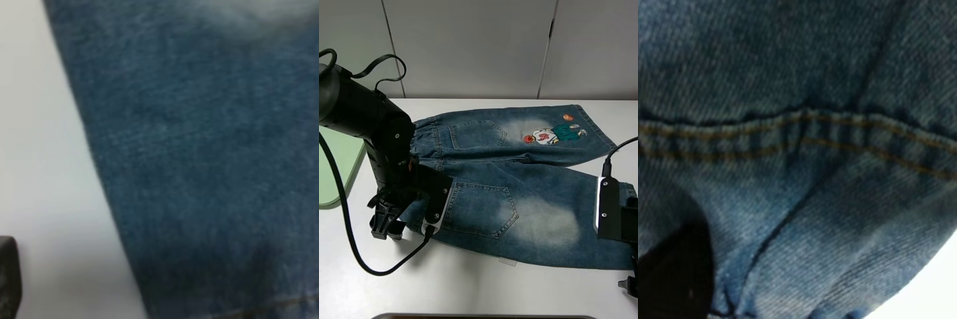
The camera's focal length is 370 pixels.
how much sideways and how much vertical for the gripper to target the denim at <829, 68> left by 9 millimetres, up by 62 millimetres
